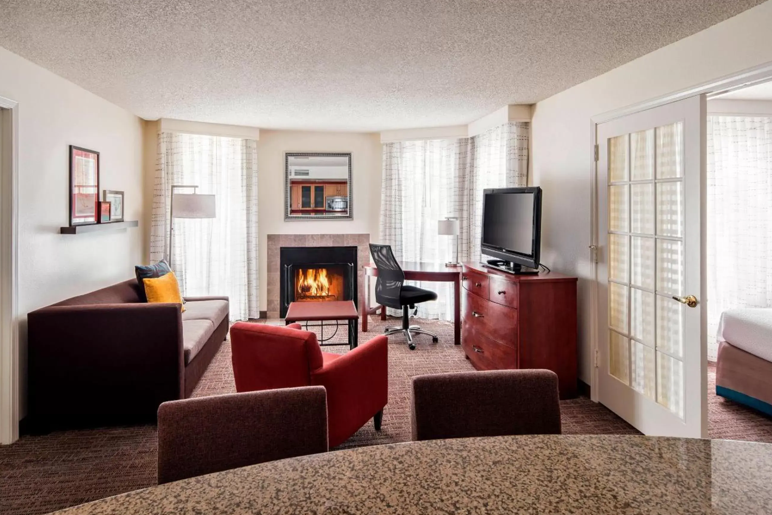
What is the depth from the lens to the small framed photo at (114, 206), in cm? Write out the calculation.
Opposite edges: (113, 190), (113, 222)
True size across the line of sight ≈ 29.6 cm
Size in the image = 222 - 190 = 32 px
Focal length ≈ 500 px
Depth = focal length * true size / size in the image = 500 * 29.6 / 32 = 462.5 cm
